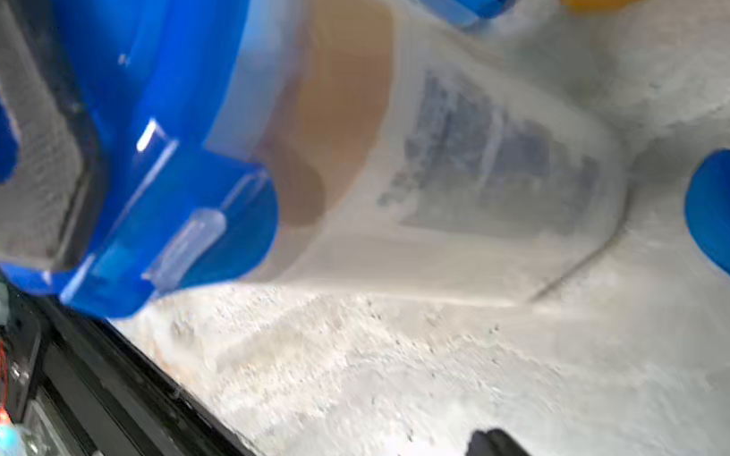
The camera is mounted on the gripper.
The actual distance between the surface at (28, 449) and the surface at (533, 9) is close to 0.377 meters.
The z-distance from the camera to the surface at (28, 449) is 0.375 meters.
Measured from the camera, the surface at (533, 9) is 0.208 meters away.
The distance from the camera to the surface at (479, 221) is 0.139 meters.
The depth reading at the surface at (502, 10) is 0.215 meters.
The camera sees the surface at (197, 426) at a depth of 0.291 meters.
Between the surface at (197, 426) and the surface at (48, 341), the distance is 0.160 meters.
